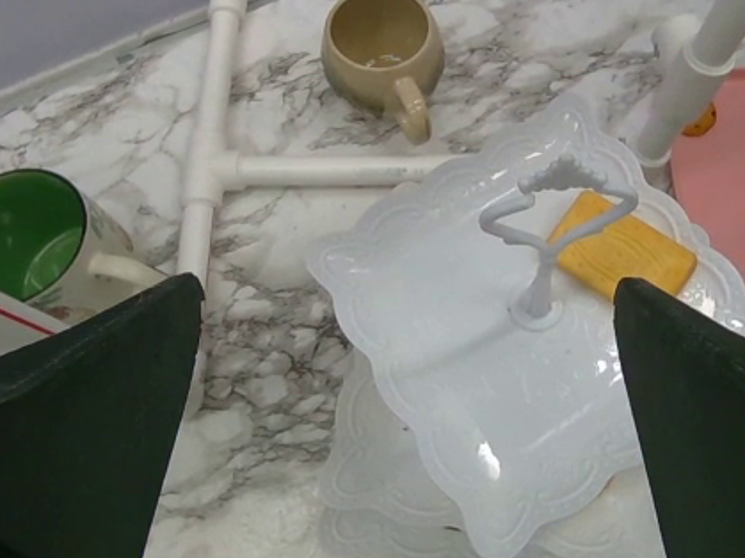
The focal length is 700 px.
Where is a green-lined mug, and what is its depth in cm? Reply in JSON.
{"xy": [27, 235], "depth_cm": 51.4}
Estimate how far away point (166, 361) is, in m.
0.130
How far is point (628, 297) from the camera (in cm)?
14.0
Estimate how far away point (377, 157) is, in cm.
58.1
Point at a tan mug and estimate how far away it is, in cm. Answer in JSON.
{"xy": [383, 48], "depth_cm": 60.9}
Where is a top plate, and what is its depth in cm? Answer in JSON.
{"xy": [516, 416], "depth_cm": 27.2}
